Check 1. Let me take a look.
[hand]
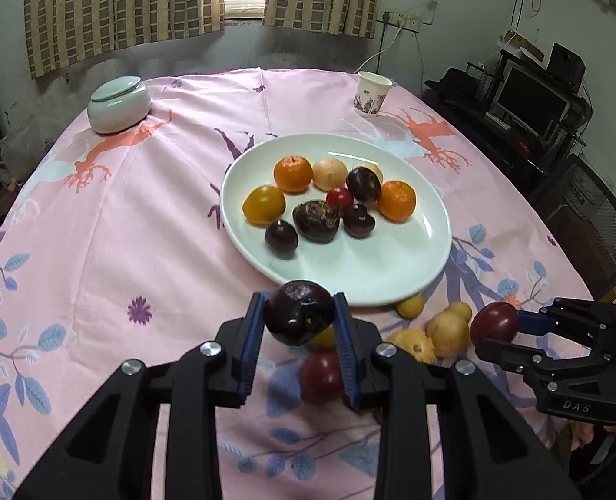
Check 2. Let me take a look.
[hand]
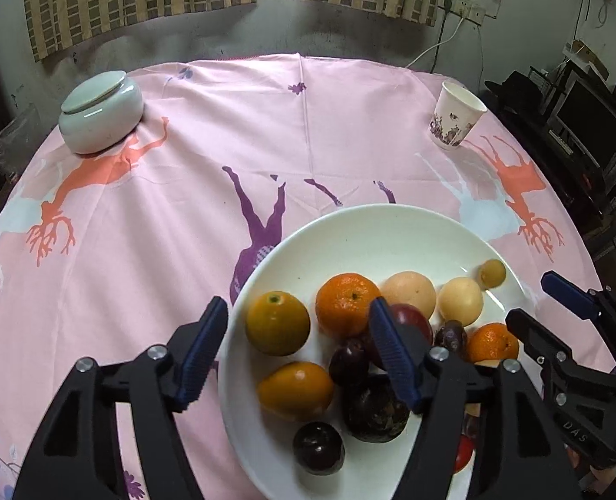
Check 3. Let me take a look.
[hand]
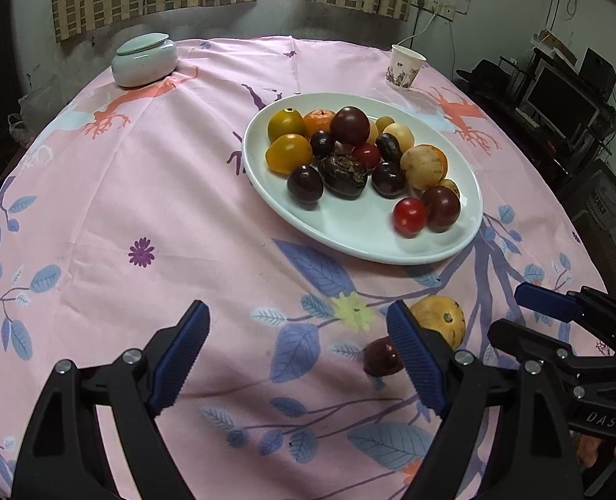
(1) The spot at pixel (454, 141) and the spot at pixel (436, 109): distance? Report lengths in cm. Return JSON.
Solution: {"value_cm": 10.6}
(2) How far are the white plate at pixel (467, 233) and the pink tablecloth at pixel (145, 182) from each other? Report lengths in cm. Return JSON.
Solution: {"value_cm": 31.4}
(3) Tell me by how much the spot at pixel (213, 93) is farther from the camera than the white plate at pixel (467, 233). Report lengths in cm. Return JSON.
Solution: {"value_cm": 13.2}
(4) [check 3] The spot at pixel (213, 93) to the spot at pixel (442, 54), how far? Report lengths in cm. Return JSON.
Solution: {"value_cm": 126.5}
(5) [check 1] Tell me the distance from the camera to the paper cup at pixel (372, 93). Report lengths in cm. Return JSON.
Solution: {"value_cm": 44.5}
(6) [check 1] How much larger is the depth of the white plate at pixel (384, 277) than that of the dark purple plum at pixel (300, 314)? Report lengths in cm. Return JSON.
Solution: {"value_cm": 14.0}
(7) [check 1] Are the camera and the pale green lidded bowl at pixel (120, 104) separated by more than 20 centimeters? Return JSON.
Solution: {"value": true}
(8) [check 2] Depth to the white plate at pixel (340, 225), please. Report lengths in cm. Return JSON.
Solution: {"value_cm": 20.2}
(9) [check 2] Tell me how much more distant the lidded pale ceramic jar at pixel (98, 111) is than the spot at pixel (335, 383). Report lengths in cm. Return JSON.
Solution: {"value_cm": 7.9}
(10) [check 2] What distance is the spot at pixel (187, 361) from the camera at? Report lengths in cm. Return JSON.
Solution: {"value_cm": 7.6}
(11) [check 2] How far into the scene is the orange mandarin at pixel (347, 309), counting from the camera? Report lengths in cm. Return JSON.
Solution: {"value_cm": 16.0}
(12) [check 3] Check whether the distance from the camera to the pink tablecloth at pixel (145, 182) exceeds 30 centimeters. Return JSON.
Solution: {"value": false}
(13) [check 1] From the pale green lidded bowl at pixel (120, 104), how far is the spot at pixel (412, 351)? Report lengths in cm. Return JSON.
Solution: {"value_cm": 56.0}
